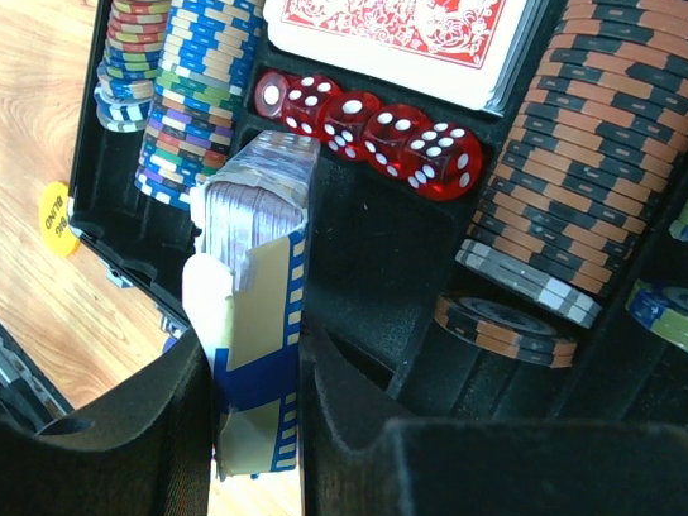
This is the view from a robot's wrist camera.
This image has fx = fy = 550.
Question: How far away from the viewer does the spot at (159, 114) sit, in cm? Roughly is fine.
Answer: 21 cm

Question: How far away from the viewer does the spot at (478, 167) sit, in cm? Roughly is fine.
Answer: 17 cm

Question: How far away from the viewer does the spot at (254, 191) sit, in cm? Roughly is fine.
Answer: 12 cm

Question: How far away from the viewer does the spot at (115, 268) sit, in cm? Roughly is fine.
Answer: 25 cm

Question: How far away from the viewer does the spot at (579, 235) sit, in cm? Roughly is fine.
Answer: 14 cm

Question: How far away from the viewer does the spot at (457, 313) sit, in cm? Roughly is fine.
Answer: 15 cm

